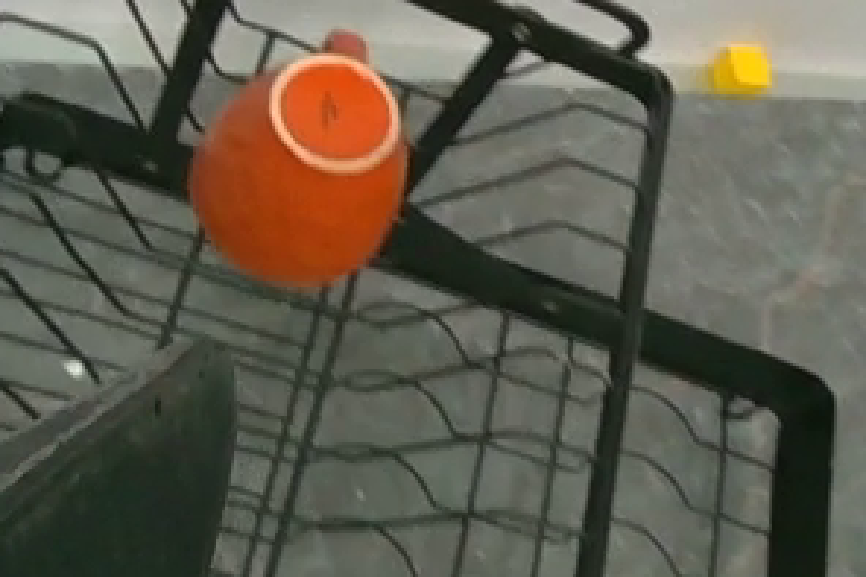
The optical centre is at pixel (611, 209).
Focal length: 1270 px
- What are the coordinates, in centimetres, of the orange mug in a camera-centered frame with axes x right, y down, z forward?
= (-8.6, -1.4, 35.5)
